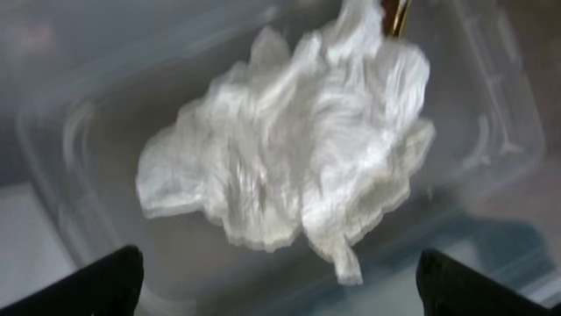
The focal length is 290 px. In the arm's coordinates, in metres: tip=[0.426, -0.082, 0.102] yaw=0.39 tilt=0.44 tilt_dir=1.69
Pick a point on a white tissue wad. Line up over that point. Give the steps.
White tissue wad: pixel (287, 154)
Where the gripper would land: (262, 214)
Offset right in the image ~ 0.013 m
Offset up in the image ~ 0.036 m
Image right, in the arm's axes = (cos(yaw), sin(yaw)) = (cos(0.39), sin(0.39)) = (0.925, 0.380)
Image up, in the arm's axes = (-sin(yaw), cos(yaw)) = (-0.380, 0.925)
Move = offset right * image right + offset up * image up = 0.013 * (0.925, 0.380) + 0.036 * (-0.380, 0.925) = (-0.002, 0.038) m
New position = tip + move = (0.426, -0.082) + (-0.002, 0.038) = (0.424, -0.044) m
Distance to move = sqrt((-0.002)**2 + 0.038**2) = 0.038 m
Lined up before the move (within 0.02 m)? 0.038 >= 0.02, so no
